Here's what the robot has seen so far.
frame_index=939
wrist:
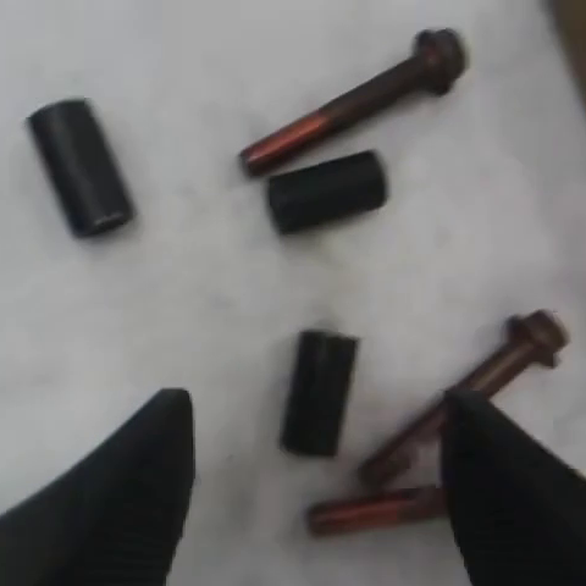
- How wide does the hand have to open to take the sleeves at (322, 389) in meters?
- 0.017 m
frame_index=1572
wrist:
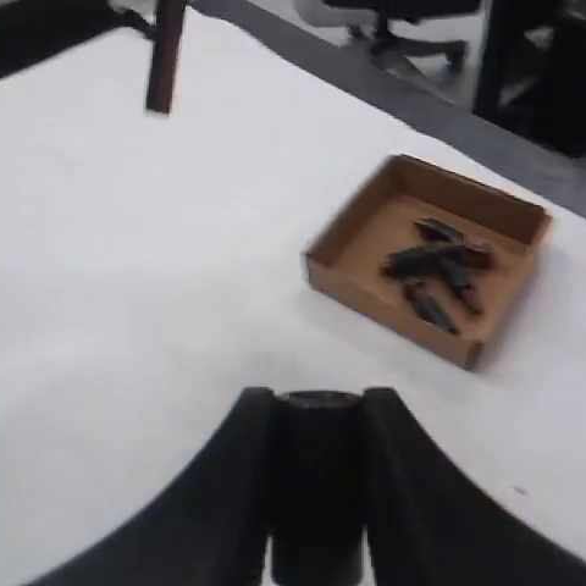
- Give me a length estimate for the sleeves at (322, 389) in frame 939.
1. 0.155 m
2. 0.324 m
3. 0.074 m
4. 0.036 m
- 4.
